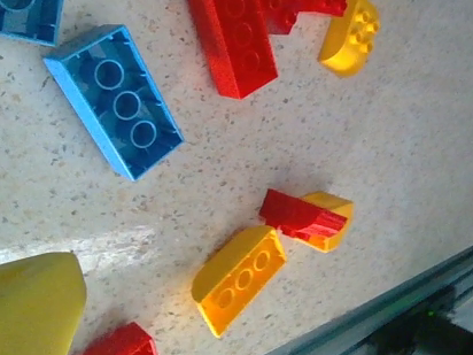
Query: Sweeping your gaze from the left side of the picture, which of the yellow lego @ (233, 276) or the blue brick @ (99, 69) would you notice later?
Result: the yellow lego
Query: After an up-down flip of the picture, where would the yellow lego @ (233, 276) sit relative to the blue brick @ (99, 69): right or left?
Result: right
Query: Scanning the photo from top to bottom, do you reach the yellow lego @ (233, 276) after the blue brick @ (99, 69)?
Result: yes
